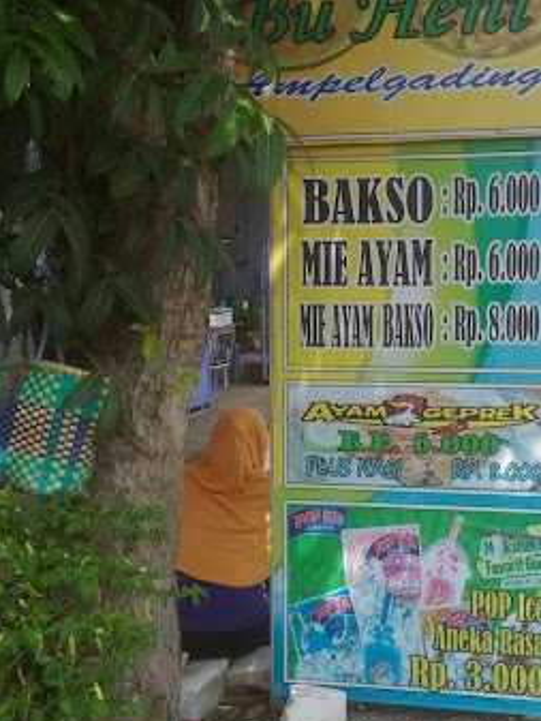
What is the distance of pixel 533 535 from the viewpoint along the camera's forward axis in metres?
3.50

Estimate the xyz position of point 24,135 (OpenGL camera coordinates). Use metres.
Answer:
(-0.63, 0.58, -2.98)

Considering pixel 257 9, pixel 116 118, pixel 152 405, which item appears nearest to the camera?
pixel 116 118

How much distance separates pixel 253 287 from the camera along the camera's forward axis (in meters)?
14.0

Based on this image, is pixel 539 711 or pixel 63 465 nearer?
pixel 63 465

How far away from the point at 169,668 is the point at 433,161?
1.70m

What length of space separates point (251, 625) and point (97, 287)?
1816 mm

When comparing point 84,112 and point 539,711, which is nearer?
point 84,112

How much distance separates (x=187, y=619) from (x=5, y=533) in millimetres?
1724

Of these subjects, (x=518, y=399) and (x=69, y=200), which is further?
(x=518, y=399)

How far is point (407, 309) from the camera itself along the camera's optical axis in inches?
142

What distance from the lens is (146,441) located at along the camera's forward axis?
307cm

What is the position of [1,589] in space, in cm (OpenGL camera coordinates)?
(-55, -47, -241)

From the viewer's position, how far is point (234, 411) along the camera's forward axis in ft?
14.3

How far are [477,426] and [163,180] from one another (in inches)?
53.6

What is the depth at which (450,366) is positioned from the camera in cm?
355

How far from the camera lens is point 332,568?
3732 mm

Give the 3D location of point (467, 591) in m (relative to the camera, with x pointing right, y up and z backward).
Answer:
(0.63, -0.74, -3.59)

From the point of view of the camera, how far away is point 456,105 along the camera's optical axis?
3438mm

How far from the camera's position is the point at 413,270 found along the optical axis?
142 inches

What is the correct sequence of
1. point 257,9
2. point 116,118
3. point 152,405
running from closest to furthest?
point 116,118
point 152,405
point 257,9

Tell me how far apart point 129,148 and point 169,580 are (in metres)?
1.17

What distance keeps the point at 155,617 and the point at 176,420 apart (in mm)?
527
